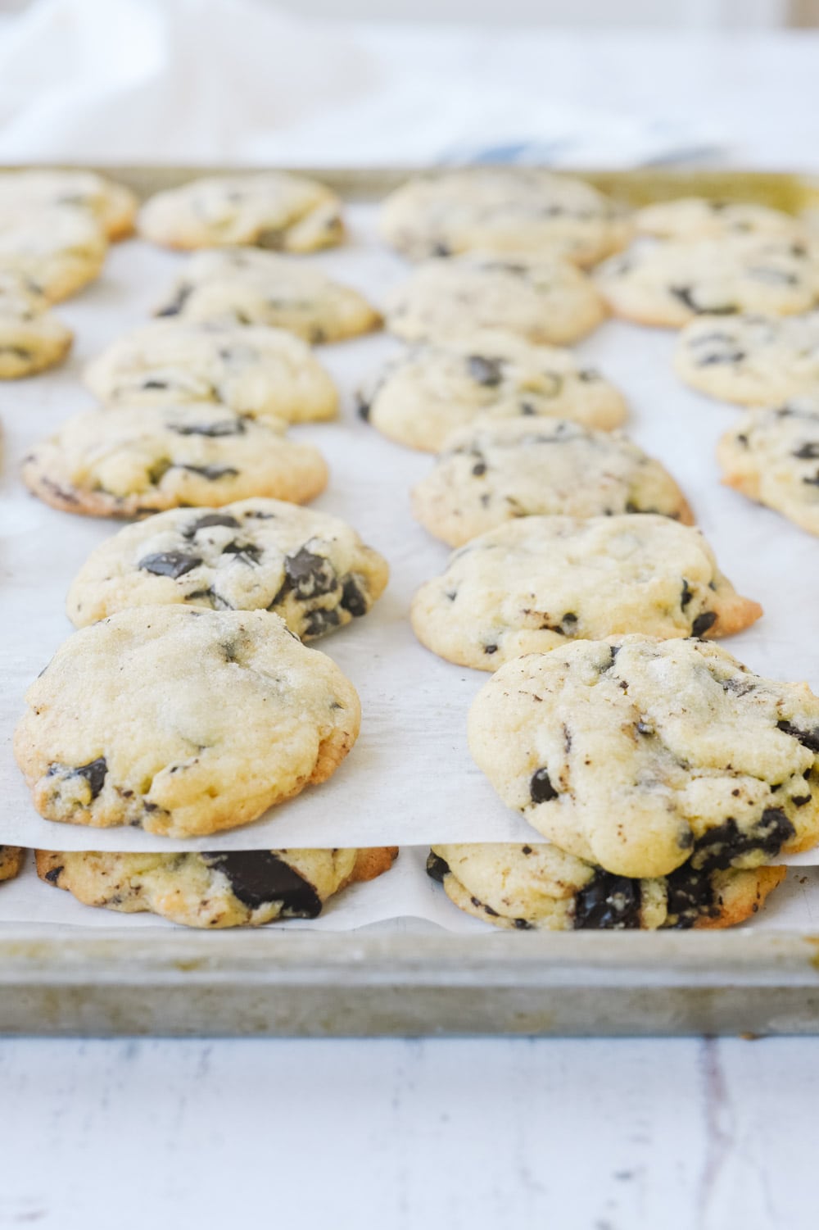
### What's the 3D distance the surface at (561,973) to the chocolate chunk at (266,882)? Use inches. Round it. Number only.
3

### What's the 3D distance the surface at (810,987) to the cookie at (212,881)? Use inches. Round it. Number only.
5

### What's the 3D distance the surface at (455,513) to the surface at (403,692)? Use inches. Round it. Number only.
3

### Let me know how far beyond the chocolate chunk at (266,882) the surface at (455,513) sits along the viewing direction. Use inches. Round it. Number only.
5

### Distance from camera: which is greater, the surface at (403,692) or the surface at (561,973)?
surface at (403,692)

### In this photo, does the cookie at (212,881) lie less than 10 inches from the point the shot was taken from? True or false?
False

